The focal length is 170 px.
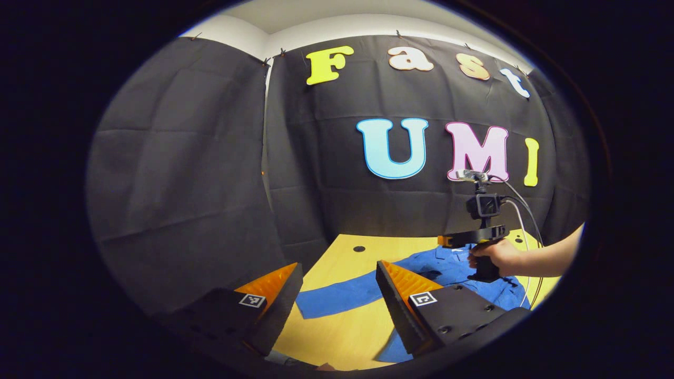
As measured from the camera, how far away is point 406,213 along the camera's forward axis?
774mm

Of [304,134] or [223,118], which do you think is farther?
[304,134]

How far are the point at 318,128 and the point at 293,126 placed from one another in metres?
0.15

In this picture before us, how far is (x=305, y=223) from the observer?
928mm

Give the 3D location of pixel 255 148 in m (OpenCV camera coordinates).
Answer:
(-0.423, -0.268, 0.774)

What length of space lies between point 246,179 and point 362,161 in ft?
1.84

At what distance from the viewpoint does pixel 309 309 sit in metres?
0.37

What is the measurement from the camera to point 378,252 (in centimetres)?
65.5

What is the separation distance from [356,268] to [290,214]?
50.5 centimetres

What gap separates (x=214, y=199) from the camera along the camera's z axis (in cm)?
55.8

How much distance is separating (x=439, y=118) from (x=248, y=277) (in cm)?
122.0

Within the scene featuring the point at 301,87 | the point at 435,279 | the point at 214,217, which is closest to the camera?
the point at 435,279

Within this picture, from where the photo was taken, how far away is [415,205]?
0.75 meters

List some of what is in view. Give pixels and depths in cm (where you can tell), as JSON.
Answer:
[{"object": "blue shirt", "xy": [447, 268], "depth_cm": 45.1}, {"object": "table", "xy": [353, 331]}]

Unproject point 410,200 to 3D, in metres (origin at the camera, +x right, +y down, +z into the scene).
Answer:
(0.351, 0.036, 0.748)

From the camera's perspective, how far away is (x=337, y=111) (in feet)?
2.42

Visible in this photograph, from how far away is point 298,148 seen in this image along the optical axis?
85.9 centimetres

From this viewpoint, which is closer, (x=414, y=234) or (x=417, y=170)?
(x=417, y=170)
